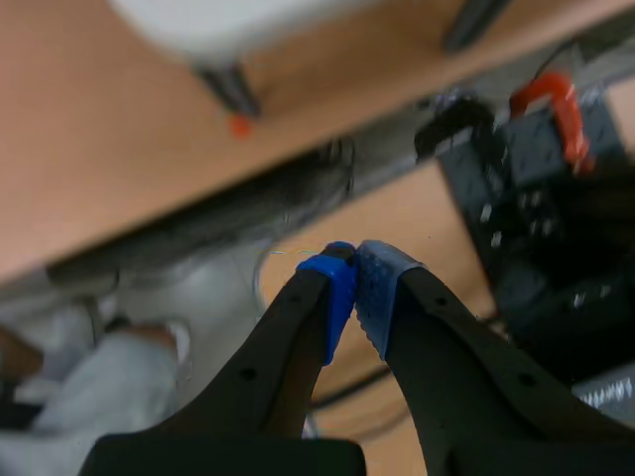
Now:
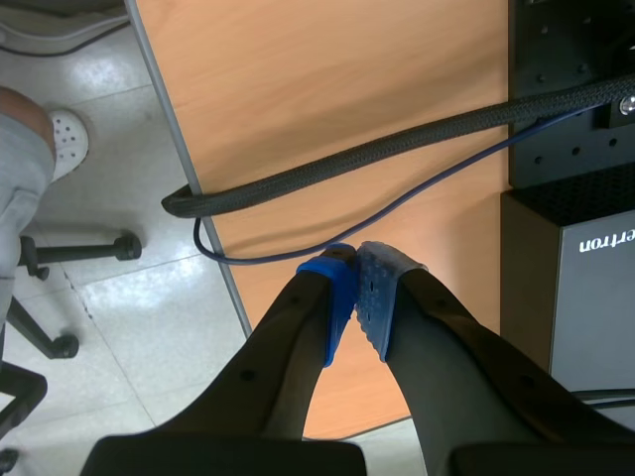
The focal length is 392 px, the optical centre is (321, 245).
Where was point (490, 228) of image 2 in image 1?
hidden
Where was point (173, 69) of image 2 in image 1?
hidden
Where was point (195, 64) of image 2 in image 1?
hidden
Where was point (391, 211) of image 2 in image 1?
hidden
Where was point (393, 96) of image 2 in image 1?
hidden
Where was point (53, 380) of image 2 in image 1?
out of view
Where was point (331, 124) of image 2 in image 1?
hidden
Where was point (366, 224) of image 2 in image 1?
hidden
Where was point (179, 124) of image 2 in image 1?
hidden
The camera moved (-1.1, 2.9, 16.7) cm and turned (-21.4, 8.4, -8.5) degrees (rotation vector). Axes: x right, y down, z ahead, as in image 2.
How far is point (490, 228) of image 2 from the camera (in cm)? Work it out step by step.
Same point in image 1: hidden, so can't triangulate
Estimated depth ≈ 32.3 cm
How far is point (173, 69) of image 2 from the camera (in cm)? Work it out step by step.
Same point in image 1: hidden, so can't triangulate
Estimated depth ≈ 25.2 cm
